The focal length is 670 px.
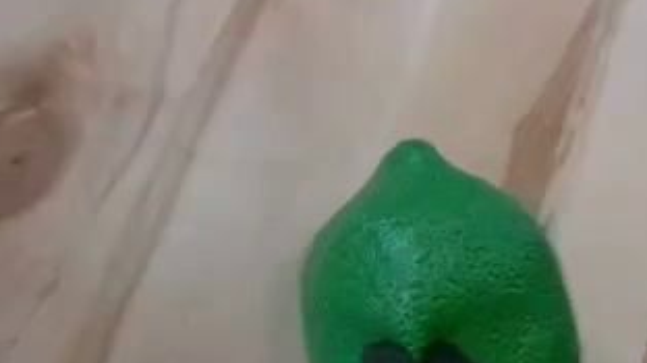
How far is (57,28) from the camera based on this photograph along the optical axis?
12.3 centimetres

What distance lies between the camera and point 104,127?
0.399 ft

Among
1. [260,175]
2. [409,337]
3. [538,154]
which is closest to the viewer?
[409,337]

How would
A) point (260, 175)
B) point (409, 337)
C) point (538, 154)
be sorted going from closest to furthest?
1. point (409, 337)
2. point (260, 175)
3. point (538, 154)

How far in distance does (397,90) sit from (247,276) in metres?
0.049

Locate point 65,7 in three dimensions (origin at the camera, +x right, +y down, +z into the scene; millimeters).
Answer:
(-45, -30, 124)

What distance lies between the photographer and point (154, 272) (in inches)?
4.67

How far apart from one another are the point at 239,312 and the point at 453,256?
0.041m

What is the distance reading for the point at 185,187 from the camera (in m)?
0.123

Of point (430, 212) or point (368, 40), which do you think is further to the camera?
point (368, 40)

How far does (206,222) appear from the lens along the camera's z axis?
0.123 meters

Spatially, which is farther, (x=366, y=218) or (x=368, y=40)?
(x=368, y=40)

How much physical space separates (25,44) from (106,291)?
0.044 metres

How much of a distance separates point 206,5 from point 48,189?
0.147 feet

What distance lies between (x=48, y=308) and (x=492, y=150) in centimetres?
9.2

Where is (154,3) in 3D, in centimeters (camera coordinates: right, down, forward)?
(-3.1, -3.2, 12.9)

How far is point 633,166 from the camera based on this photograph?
0.156 meters

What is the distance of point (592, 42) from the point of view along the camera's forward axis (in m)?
0.159

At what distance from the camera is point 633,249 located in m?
0.151

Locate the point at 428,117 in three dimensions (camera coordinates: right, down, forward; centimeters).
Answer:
(2.2, -1.3, 14.2)

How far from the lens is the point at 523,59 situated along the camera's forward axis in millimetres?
152

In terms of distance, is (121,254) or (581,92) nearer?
(121,254)

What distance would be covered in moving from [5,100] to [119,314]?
0.040m
